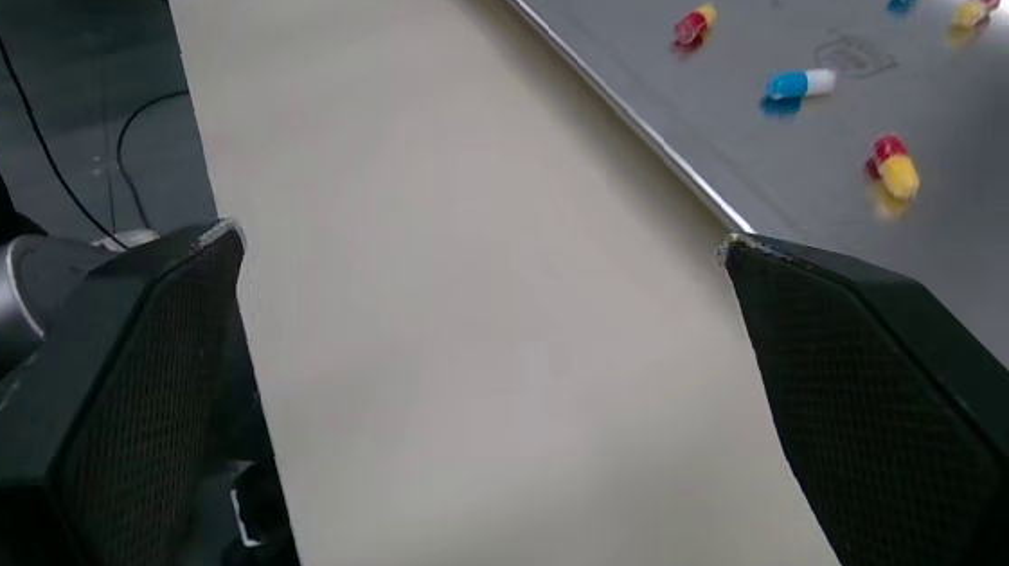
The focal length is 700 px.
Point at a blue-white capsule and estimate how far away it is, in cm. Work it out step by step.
Pixel: (790, 85)
Edge pixels: (766, 87), (836, 80)
Size in pixels = √((836 - 766)² + (87 - 80)²) = 70 px
Real size ≈ 2.3 cm
Depth = focal length · real size / size in pixels = 700 · 2.3 / 70 = 23.0 cm
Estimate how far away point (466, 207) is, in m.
0.197
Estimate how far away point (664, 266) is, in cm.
17.7
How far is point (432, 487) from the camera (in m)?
0.143
